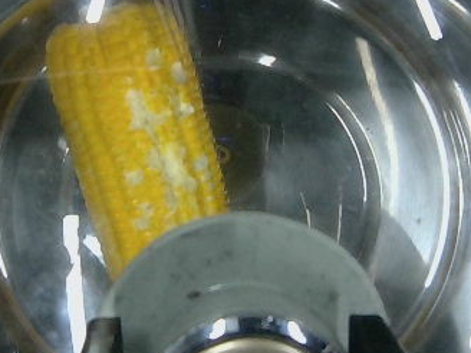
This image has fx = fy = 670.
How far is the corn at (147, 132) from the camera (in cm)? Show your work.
Real size ≈ 4.9 cm
Edges: (72, 157), (206, 114)
Size in the image = √((206 − 72)² + (157 − 114)²) = 141 px
Depth = focal length × real size / size in the image = 670 × 4.9 / 141 = 23.3 cm
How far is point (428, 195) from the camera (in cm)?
26.1
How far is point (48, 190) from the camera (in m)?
0.258
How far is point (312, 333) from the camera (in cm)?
13.5
